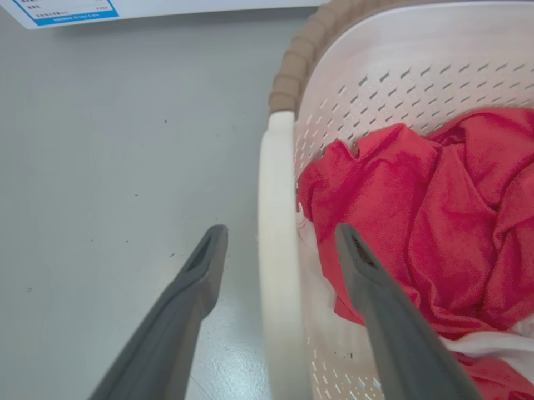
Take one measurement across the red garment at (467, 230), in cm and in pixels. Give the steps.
Physical size: about 14.1 cm
Opposite edges: (449, 122), (485, 330)
Apparent size = sqrt((485 - 449)^2 + (330 - 122)^2) = 211 px
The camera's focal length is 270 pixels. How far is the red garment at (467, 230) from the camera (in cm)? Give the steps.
Depth = focal length * physical size / apparent size = 270 * 14.1 / 211 = 18.0 cm
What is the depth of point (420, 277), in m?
0.183
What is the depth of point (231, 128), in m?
0.243
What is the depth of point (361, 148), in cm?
20.7
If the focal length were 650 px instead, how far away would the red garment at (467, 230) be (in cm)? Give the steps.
Depth = focal length * physical size / apparent size = 650 * 14.1 / 211 = 43.4 cm
